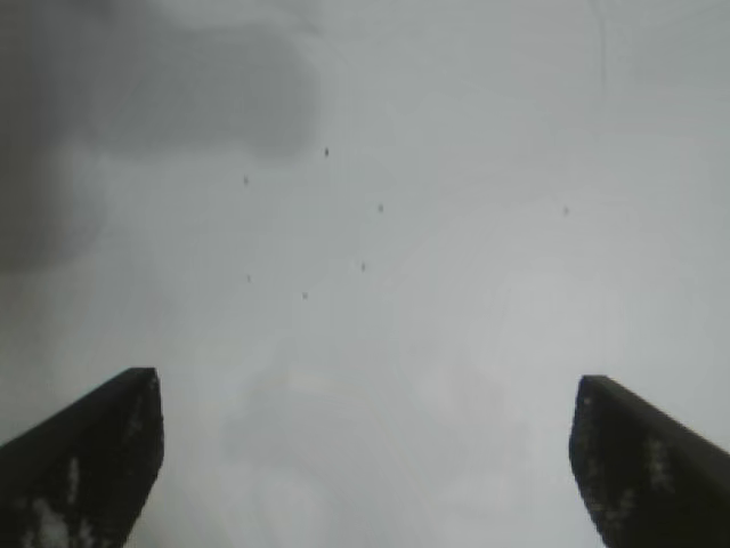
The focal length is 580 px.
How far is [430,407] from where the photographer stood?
0.32 metres

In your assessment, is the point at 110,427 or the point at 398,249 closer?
the point at 110,427

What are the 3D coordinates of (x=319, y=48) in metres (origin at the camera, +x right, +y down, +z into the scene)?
(-0.024, -0.107, 0.294)

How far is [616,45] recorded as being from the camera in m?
0.29

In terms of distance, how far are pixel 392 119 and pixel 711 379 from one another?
0.727 feet

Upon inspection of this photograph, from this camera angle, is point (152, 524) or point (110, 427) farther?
point (152, 524)

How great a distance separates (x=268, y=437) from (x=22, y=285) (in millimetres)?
154

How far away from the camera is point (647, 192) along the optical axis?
12.03 inches

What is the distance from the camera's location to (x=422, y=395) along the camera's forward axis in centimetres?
32.2

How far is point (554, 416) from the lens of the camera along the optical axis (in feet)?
1.06

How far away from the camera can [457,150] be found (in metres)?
0.30

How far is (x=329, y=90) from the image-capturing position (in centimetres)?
29.8

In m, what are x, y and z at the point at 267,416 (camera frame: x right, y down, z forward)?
(-0.056, 0.086, 0.324)

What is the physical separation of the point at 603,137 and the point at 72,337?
0.30 meters

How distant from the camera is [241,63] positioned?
29.5cm

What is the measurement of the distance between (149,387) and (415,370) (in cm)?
22.0

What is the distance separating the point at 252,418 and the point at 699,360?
24.5 cm

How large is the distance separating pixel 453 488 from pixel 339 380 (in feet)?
0.29

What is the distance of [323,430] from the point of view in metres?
0.33

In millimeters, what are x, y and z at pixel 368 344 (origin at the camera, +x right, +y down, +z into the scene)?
(0, 45, 318)

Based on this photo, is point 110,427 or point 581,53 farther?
point 581,53
